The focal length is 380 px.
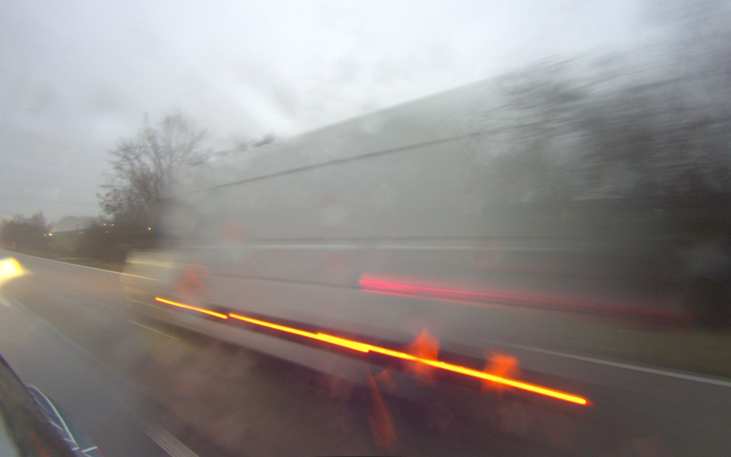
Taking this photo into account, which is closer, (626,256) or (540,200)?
(626,256)

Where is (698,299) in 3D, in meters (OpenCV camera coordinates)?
(1.41, 0.29, 1.58)

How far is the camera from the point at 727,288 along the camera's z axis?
1529mm

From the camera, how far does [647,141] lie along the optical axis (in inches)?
69.4

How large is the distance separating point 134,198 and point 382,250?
31.8 m

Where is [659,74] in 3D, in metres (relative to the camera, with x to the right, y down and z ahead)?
(1.39, -0.69, 1.76)

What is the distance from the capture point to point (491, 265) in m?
2.18

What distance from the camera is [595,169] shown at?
6.15 ft

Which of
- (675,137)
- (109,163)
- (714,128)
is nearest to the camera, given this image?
(714,128)

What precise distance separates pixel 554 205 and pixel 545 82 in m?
0.68

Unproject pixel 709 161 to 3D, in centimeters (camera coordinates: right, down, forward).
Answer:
(148, -27, 161)

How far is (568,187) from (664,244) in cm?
47

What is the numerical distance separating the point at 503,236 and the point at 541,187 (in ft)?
1.05

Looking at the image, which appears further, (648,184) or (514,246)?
(514,246)

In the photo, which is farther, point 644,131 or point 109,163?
point 109,163

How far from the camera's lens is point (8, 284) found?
40.6 feet

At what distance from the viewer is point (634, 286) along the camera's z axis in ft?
5.72

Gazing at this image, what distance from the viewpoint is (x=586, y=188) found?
188 cm

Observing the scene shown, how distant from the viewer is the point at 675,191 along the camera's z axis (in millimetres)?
1674

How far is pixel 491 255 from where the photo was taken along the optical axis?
2.15 m

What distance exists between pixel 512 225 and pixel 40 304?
10.1m

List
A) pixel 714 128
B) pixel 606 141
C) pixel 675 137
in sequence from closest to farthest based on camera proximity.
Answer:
pixel 714 128 → pixel 675 137 → pixel 606 141

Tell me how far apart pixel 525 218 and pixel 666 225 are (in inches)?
23.3
